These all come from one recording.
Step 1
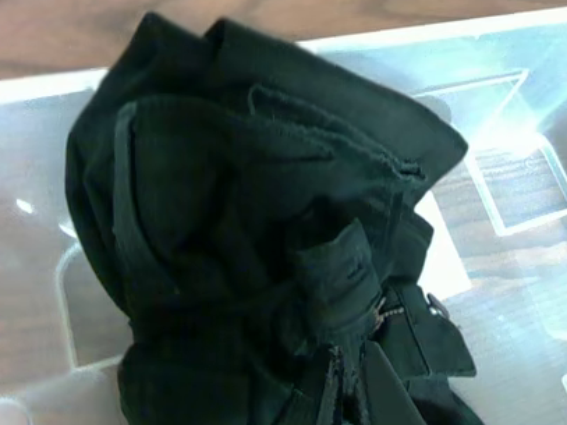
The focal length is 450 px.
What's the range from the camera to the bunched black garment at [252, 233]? about 0.156 m
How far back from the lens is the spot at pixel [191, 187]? about 0.151 m
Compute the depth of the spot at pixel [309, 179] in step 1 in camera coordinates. about 0.159 m
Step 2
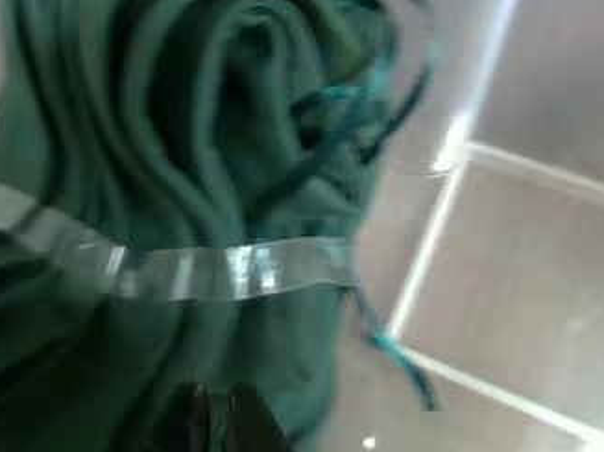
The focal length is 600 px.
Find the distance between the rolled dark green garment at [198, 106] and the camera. about 0.118 m
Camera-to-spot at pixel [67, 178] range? about 0.140 m
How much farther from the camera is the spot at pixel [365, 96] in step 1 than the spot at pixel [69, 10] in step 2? 0.038 m
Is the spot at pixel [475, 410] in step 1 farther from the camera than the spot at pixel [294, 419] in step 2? yes
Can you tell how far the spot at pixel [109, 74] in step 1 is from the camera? about 0.154 m
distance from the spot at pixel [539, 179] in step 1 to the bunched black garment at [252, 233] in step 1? about 0.266 m
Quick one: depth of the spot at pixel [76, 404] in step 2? about 0.137 m
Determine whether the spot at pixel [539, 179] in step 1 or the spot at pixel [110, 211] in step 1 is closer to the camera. the spot at pixel [110, 211] in step 1
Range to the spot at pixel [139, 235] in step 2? about 0.141 m
